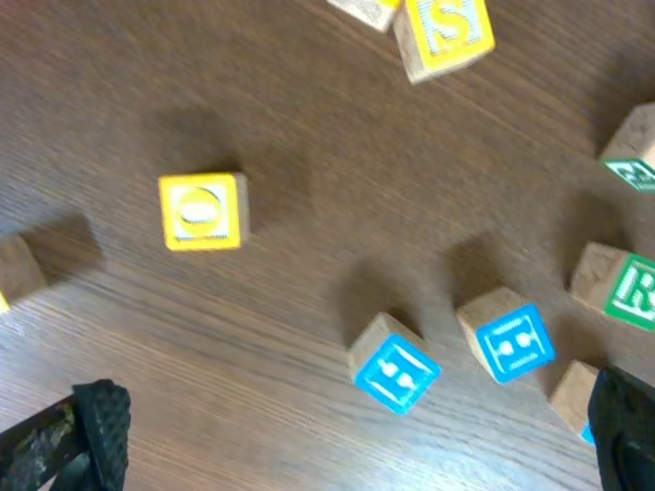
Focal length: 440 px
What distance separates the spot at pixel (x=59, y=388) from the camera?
230mm
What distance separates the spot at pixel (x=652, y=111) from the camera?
194mm
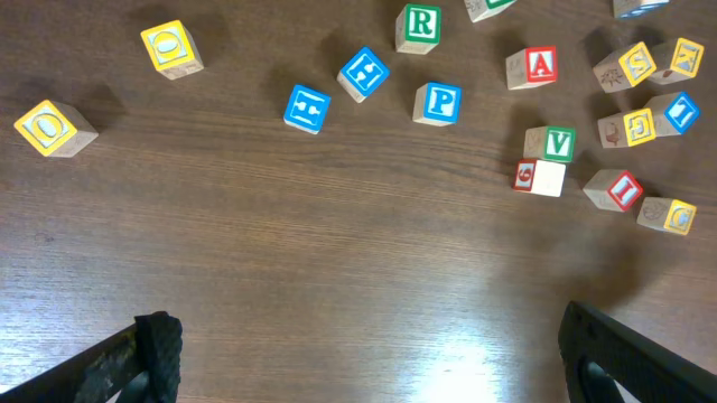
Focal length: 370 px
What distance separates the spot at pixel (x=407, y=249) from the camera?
348mm
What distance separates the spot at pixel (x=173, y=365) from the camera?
86mm
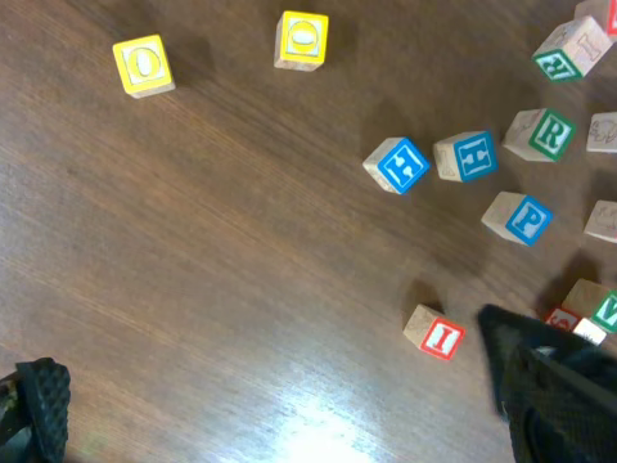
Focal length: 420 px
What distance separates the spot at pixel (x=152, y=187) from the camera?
299mm
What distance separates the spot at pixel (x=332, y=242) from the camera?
338mm
